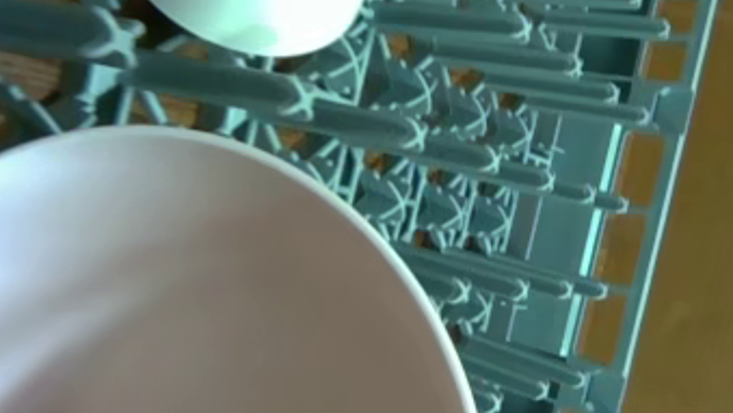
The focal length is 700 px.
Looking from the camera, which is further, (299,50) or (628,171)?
(628,171)

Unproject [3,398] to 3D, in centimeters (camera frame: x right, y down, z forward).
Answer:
(-7.2, 3.9, 15.4)

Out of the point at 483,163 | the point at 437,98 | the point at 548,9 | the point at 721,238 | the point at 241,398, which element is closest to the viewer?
the point at 241,398

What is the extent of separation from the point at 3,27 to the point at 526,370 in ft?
1.192

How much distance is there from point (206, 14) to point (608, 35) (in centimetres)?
29.4

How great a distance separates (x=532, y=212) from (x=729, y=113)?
24.9cm

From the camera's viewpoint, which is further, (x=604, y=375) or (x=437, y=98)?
(x=604, y=375)

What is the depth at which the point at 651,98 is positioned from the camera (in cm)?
42.0

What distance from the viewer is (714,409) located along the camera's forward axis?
563 mm

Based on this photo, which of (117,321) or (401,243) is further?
(401,243)

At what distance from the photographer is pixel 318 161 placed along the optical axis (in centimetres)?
29.7

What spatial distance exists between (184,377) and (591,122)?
1.138 feet

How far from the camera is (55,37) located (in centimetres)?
15.5

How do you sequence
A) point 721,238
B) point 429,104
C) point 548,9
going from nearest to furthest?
point 429,104 → point 548,9 → point 721,238

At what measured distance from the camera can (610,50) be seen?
439 millimetres

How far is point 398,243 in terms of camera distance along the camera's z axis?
1.165 feet

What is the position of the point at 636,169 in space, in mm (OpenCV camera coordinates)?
(172, -24, 427)

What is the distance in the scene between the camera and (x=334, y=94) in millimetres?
296

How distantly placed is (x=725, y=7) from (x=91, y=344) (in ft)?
1.964

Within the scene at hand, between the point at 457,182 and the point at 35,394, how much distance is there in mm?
262

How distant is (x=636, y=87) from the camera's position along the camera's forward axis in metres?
0.427

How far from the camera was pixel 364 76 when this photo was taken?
31.0 centimetres

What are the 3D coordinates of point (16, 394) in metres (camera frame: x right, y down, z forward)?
(-0.070, 0.038, 0.155)
